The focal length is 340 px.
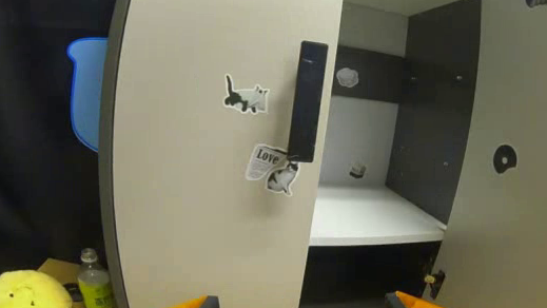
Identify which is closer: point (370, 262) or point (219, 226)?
point (219, 226)

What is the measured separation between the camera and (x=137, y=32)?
0.344 m

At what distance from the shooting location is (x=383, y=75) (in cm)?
67.1

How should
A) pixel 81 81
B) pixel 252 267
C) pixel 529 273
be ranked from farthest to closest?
pixel 81 81, pixel 252 267, pixel 529 273

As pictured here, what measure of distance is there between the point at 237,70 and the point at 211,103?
0.053 m

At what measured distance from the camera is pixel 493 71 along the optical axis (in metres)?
0.386

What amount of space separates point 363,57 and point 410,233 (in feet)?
1.381

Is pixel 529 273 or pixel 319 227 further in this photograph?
pixel 319 227

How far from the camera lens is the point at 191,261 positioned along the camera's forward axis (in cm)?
42.2

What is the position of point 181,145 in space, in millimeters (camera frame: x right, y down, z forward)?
(-107, -11, 383)

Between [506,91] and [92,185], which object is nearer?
[506,91]

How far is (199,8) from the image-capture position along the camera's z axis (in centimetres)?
34.9

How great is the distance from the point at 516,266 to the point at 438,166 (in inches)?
10.40

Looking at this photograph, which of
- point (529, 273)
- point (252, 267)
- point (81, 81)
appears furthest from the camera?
point (81, 81)

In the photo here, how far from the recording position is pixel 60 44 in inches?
26.26

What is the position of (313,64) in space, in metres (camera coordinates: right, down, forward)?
(0.042, -0.109, 0.349)

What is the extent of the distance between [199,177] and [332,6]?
28.5cm

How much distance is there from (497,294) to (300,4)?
0.500 meters

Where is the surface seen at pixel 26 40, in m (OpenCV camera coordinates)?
(-0.633, -0.313, 0.641)

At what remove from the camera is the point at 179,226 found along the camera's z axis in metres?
0.408

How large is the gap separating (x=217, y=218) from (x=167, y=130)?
13.9 centimetres

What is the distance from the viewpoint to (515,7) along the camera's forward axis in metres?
0.322

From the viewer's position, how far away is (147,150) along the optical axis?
379mm
